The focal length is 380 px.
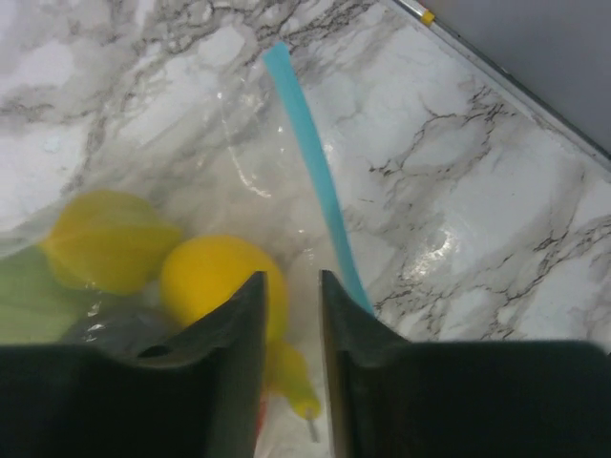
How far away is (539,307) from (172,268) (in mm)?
233

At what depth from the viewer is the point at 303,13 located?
0.246 meters

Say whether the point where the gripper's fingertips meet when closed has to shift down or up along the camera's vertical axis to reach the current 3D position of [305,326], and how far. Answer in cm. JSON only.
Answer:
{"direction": "down", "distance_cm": 4.7}

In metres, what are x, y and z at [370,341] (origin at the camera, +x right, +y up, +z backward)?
(0.013, -0.024, -0.080)

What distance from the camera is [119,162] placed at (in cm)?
26.2

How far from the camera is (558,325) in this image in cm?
24.7

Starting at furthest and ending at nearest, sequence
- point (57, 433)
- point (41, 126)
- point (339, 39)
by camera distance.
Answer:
point (41, 126)
point (339, 39)
point (57, 433)

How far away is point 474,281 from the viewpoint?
25.0 cm

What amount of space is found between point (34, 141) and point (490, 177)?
1.043 feet

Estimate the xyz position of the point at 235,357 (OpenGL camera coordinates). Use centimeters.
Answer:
(-1.6, -2.9, -8.5)

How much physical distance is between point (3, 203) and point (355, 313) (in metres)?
0.295

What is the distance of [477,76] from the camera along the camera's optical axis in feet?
0.789

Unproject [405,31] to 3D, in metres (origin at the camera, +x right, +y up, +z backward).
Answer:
(0.063, 0.129, -0.242)

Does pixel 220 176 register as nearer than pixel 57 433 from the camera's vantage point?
No

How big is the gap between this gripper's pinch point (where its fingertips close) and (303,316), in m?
0.118

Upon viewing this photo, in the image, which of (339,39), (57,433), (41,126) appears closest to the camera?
(57,433)

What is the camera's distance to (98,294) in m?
0.181

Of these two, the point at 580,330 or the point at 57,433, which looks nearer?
the point at 57,433

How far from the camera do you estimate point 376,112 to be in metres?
0.247

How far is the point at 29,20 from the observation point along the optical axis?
0.260 metres

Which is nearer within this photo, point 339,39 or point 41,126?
point 339,39

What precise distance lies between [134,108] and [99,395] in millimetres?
263

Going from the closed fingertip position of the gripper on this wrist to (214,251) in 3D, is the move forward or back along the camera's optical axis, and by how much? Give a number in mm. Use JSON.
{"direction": "forward", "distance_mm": 44}

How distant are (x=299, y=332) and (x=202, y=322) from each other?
174 millimetres

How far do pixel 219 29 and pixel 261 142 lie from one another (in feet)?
0.267

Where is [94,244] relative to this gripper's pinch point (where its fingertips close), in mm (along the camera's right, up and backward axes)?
(-93, 13, -25)

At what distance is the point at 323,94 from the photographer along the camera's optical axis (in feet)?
0.815
